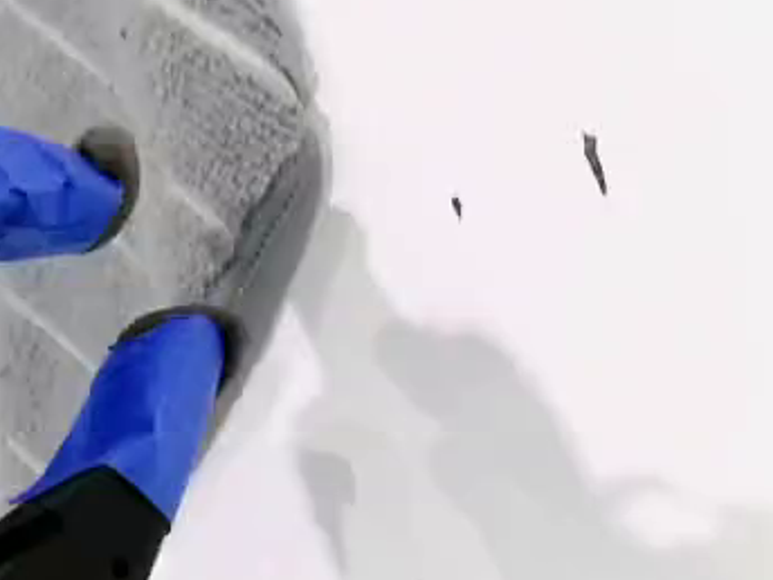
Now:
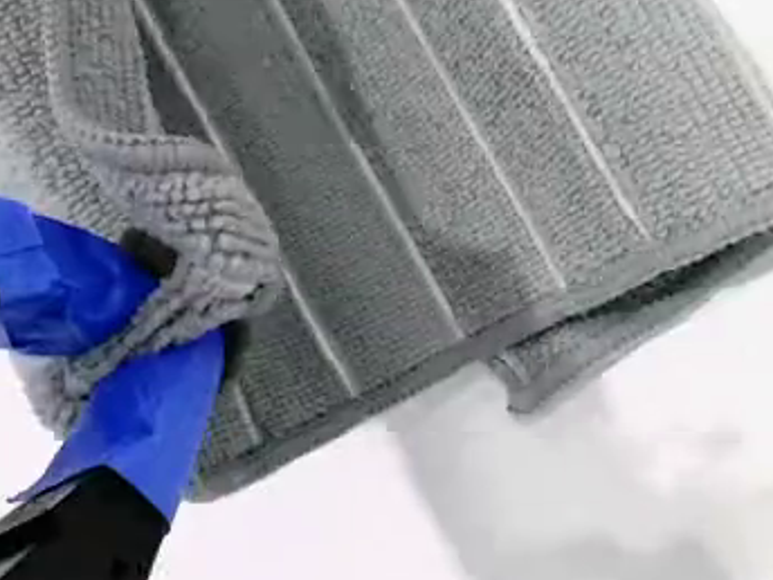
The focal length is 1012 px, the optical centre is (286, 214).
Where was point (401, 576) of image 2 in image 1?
out of view
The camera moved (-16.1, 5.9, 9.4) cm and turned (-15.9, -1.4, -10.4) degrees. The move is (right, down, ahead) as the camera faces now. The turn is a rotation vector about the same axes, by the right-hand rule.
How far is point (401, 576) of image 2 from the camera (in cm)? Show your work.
Same point in image 1: out of view, so can't triangulate
Estimated depth ≈ 19.6 cm
